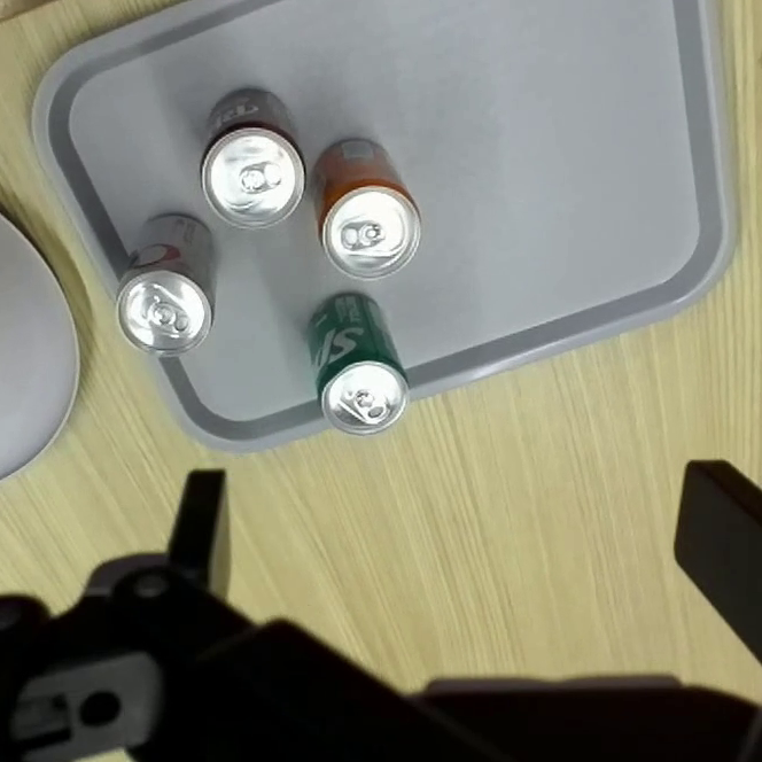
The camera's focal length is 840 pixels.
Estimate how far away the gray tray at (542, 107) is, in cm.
52.8
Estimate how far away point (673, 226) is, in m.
0.578
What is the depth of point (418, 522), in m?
0.702
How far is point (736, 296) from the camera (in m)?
0.608
